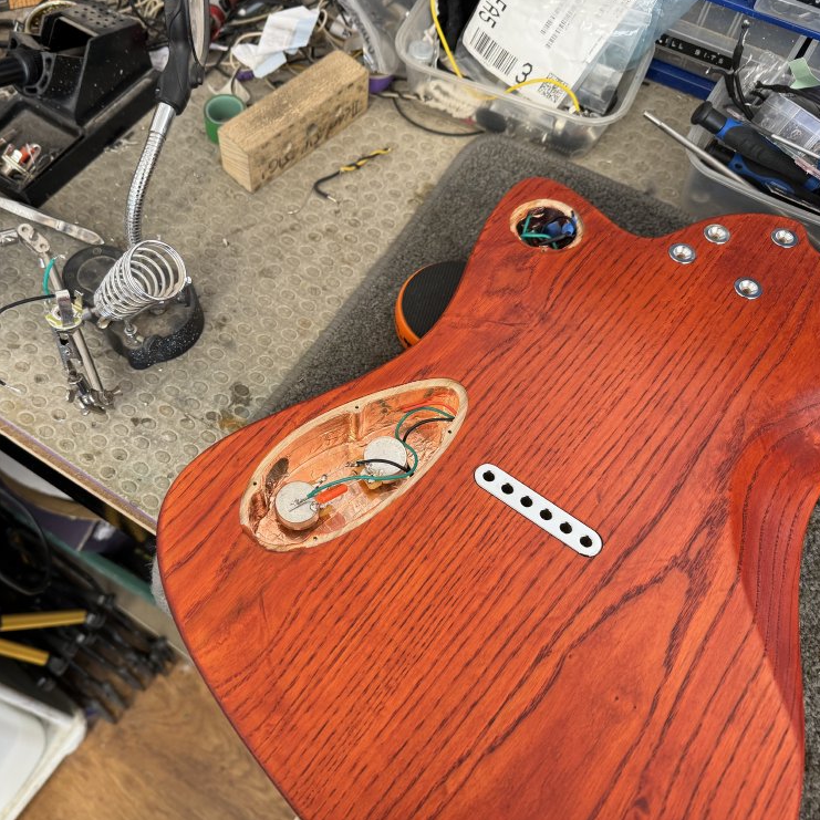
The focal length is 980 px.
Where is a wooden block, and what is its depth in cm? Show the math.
Position in the image: (293, 120)
Opposite edges: (226, 169), (364, 68)
Span in the image = √((364 − 226)² + (169 − 68)²) = 171 px
Real span ≈ 14.1 cm
Distance = focal length × real span ÷ span in the image = 980 × 14.1 ÷ 171 = 80.8 cm
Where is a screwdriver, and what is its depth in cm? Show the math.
Position in the image: (755, 152)
Opposite edges: (695, 110), (812, 191)
Span in the image = √((812 − 695)² + (191 − 110)²) = 142 px
Real span ≈ 10.7 cm
Distance = focal length × real span ÷ span in the image = 980 × 10.7 ÷ 142 = 73.8 cm
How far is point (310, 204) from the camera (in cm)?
80.7
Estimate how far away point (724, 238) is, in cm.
68.8
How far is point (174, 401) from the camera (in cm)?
71.6
